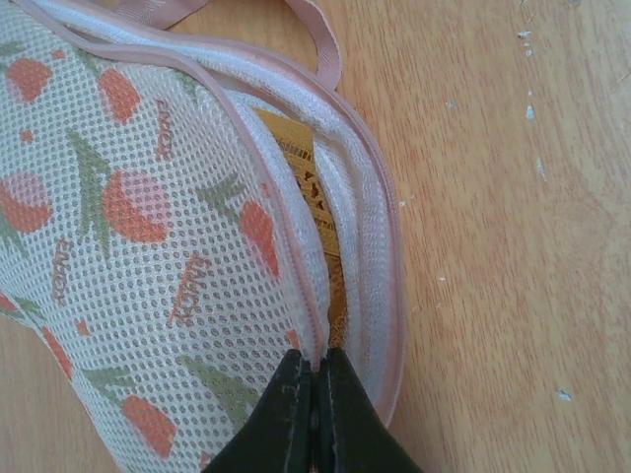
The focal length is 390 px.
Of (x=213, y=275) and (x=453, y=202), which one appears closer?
(x=213, y=275)

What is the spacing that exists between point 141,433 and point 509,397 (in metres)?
0.12

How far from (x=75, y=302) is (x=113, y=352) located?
0.92 inches

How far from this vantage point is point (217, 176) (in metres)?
0.12

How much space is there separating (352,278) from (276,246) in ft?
0.14

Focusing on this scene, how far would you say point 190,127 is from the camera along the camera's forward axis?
0.417ft

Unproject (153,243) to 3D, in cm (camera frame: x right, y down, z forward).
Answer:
(-5.0, 0.3, 12.2)

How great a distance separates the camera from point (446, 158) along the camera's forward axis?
139 mm

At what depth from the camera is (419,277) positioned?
144 millimetres

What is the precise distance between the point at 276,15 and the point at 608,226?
15.2 centimetres

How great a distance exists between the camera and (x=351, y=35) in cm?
15.4

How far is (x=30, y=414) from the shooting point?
0.853 ft

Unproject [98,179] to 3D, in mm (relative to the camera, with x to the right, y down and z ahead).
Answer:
(-74, -19, 133)

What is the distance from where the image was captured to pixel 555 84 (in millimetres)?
124

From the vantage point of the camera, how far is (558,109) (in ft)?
0.41

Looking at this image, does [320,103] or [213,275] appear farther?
[320,103]
